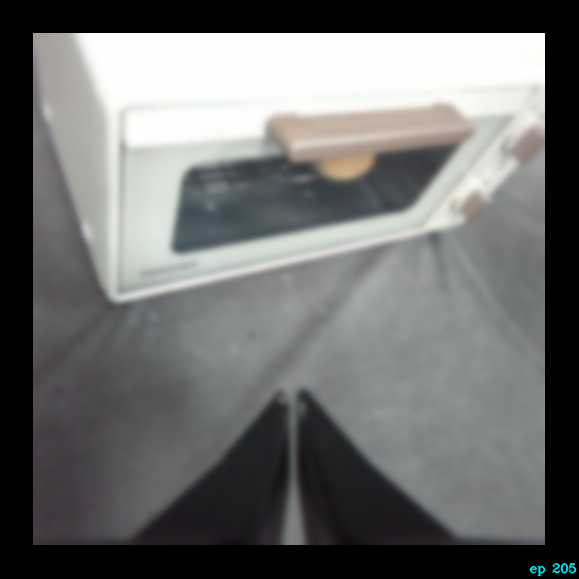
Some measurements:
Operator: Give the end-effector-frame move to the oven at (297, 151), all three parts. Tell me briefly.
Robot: That's 0.2 centimetres right, 5.1 centimetres up and 14.2 centimetres forward.
